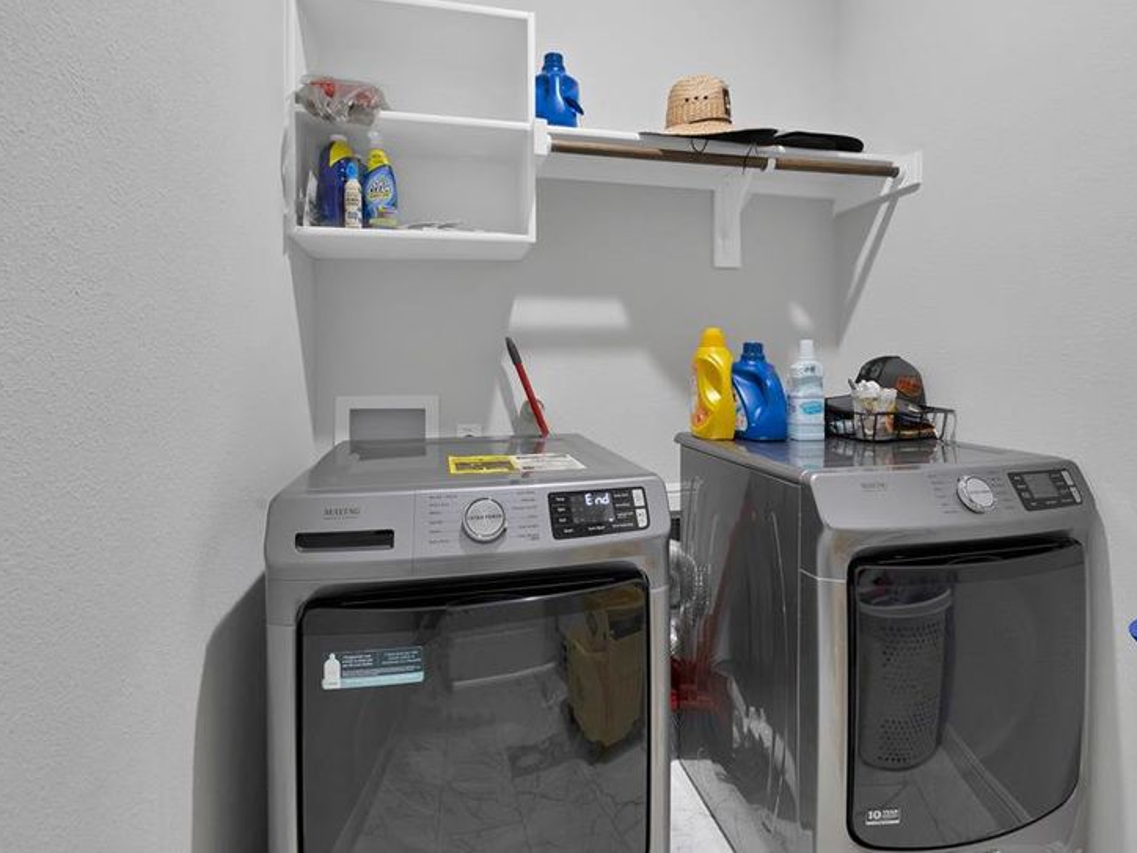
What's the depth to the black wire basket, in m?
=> 1.66 meters
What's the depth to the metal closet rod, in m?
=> 1.75 meters
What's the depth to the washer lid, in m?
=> 1.42 meters
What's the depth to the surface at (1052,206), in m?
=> 1.47 meters
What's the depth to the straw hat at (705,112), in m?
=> 1.74 meters
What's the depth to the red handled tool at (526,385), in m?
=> 1.85 meters
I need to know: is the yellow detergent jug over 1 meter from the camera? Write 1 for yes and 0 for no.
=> 1
